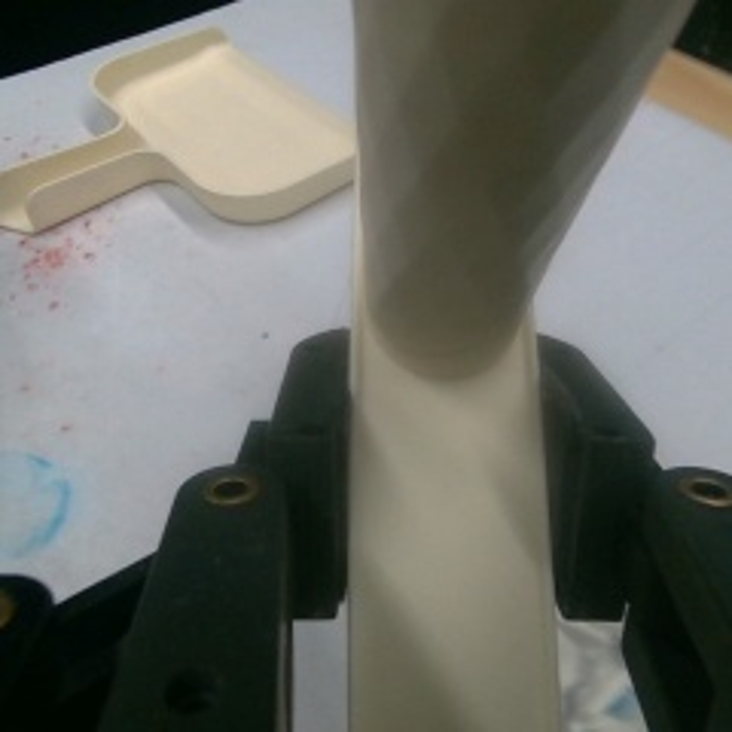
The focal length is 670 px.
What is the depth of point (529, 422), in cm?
9.0
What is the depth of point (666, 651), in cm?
6.8
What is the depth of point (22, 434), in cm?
24.8
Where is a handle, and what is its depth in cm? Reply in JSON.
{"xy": [62, 184], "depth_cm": 31.3}
